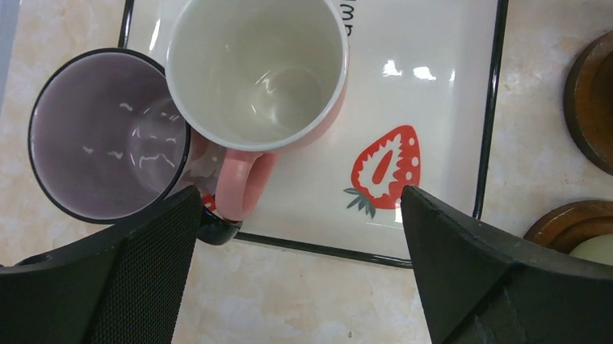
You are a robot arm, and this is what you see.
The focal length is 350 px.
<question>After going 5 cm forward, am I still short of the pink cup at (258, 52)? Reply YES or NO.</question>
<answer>YES</answer>
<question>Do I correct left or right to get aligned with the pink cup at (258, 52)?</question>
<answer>left</answer>
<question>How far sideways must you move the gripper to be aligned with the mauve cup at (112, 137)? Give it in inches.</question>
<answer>left by 4.8 in</answer>
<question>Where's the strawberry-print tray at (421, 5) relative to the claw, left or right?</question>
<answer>right</answer>
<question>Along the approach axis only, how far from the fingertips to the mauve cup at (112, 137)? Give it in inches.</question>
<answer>2.8 in</answer>
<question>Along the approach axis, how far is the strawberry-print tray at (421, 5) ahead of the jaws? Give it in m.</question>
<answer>0.156 m</answer>
